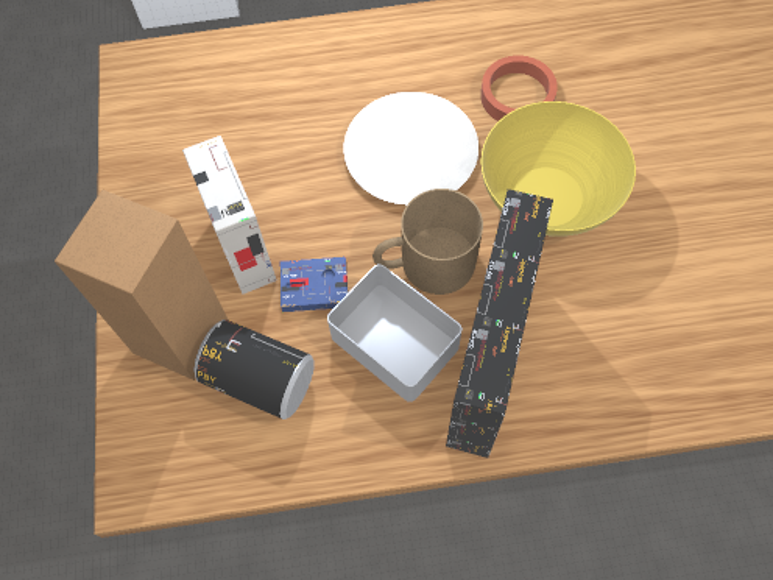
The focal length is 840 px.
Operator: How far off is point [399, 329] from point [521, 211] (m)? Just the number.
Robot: 0.214
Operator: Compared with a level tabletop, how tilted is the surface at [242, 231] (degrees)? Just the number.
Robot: 90
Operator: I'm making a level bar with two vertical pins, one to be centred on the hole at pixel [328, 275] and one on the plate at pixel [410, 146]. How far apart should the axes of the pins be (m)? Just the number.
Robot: 0.203
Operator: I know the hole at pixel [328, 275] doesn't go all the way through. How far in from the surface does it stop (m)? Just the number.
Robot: 0.005
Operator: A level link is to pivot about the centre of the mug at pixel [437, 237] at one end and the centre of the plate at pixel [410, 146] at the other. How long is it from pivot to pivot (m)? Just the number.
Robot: 0.156
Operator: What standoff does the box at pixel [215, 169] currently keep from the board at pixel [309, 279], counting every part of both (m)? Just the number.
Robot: 0.006
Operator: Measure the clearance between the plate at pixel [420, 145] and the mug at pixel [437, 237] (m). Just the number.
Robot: 0.028
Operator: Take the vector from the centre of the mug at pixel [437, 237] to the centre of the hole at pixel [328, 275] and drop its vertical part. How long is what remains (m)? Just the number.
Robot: 0.131
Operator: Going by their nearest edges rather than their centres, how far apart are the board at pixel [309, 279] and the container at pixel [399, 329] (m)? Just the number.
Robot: 0.006
